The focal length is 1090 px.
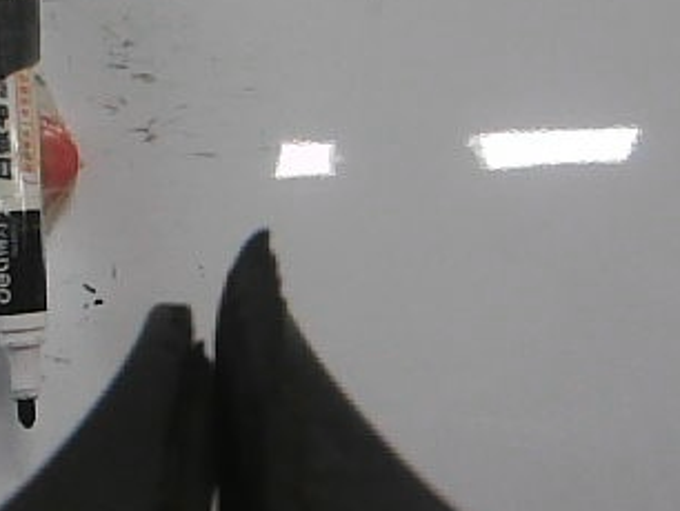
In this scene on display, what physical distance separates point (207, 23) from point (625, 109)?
0.129 metres

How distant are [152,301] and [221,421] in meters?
0.216

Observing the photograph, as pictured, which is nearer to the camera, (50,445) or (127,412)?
(127,412)

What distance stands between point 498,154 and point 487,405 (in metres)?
0.074

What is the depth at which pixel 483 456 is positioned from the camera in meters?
0.334

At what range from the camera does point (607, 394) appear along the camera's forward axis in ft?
1.106

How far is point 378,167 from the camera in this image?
330 mm

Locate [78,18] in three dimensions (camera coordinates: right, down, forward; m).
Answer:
(-0.079, -0.071, 0.319)

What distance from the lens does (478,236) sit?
13.12 inches

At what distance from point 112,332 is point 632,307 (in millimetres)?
154

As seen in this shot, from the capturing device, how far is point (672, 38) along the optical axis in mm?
338

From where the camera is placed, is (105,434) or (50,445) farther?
(50,445)

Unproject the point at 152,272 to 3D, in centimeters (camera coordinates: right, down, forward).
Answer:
(-5.6, 0.5, 32.4)

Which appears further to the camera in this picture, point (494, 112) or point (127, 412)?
point (494, 112)

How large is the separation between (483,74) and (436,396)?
97mm

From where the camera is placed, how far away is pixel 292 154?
0.327 metres

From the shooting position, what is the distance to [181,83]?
0.323m

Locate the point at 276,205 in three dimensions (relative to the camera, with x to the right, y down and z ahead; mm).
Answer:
(-19, -15, 327)

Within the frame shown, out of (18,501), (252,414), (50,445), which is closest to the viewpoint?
(18,501)

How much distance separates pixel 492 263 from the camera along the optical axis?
1.095ft

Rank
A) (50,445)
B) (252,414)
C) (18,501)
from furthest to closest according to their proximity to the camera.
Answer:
(50,445)
(252,414)
(18,501)

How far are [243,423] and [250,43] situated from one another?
23.6 centimetres

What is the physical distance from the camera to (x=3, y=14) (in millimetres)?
288
